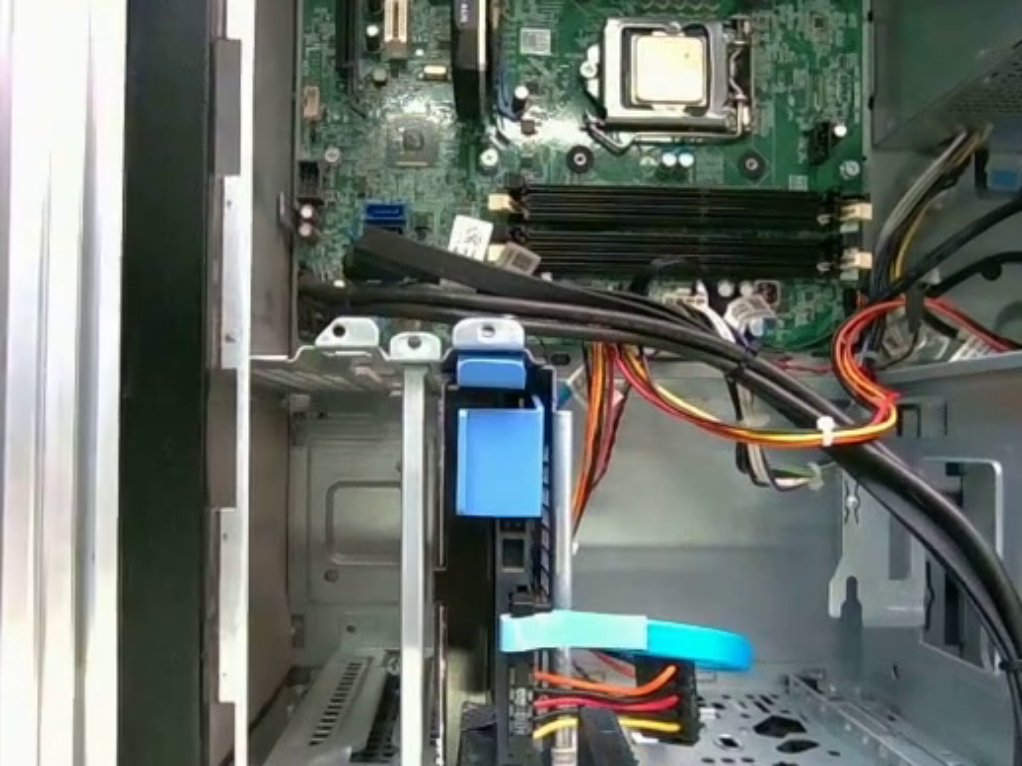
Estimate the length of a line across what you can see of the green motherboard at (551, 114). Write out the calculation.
True size ≈ 24.7 cm
Endpoints: (298, 114), (863, 114)
Size in pixels = 863 - 298 = 565 px
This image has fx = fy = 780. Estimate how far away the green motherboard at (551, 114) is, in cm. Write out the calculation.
Depth = focal length × true size / size in pixels = 780 × 24.7 / 565 = 34.1 cm
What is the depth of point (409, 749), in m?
0.19
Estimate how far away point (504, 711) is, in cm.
18.7
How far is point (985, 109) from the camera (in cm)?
30.7
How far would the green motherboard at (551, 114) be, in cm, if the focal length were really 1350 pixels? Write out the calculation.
Depth = focal length × true size / size in pixels = 1350 × 24.7 / 565 = 59.0 cm
